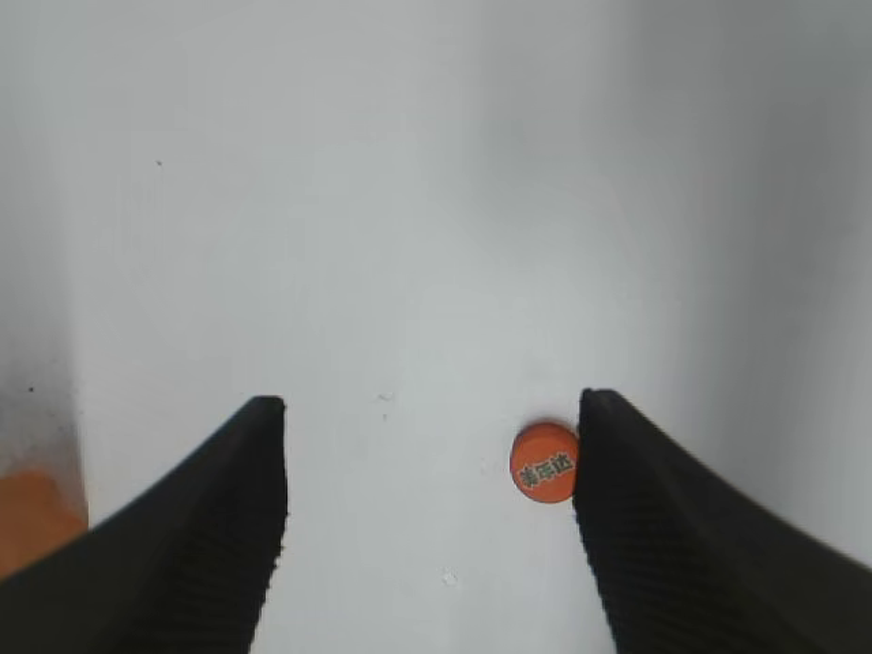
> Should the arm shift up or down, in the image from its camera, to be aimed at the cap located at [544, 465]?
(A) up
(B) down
B
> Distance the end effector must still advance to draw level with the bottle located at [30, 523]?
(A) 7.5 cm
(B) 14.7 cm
B
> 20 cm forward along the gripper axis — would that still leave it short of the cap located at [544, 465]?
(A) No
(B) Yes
A
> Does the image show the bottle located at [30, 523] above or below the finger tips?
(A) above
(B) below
B
